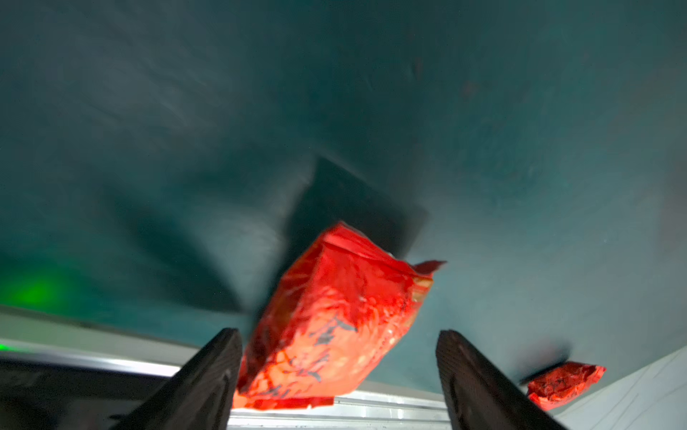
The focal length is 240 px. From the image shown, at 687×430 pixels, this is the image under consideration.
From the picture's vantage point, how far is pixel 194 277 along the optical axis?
0.295 feet

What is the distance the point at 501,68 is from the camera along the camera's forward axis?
73 millimetres

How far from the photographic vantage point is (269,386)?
90mm

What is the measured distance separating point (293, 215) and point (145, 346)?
0.091 meters

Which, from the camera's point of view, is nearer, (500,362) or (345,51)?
(345,51)

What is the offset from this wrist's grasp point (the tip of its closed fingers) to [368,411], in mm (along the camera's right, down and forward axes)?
(26, 126, 127)

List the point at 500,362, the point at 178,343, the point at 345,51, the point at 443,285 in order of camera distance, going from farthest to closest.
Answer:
the point at 500,362, the point at 443,285, the point at 178,343, the point at 345,51

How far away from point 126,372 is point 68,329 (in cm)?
3.5

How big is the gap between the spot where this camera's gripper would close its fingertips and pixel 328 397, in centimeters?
3.3

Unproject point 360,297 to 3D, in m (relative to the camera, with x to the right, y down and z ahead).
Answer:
(0.007, 0.028, 0.079)

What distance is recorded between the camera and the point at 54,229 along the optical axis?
69mm

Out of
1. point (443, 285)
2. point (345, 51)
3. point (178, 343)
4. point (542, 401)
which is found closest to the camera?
point (345, 51)

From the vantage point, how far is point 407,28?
6.1cm

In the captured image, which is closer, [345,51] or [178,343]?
[345,51]

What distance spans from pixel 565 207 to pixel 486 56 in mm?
94

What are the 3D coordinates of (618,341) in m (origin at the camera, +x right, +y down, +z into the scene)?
(0.345, 0.155, 0.297)

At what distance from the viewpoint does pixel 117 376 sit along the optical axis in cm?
10.9

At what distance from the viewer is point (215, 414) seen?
8.0cm

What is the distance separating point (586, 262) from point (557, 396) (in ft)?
0.719

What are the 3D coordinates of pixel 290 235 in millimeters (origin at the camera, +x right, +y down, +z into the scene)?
(-18, 10, 89)

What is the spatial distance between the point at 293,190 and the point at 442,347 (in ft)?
0.272

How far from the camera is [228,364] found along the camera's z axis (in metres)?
0.086

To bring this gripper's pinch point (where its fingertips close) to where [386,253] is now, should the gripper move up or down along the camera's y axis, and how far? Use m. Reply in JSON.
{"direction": "up", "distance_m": 0.036}

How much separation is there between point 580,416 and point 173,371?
836 millimetres

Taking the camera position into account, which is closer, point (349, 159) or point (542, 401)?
point (349, 159)

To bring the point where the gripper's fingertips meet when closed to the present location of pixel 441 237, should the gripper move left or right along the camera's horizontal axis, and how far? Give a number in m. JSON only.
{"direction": "right", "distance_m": 0.046}

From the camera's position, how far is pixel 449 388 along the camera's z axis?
3.61 inches
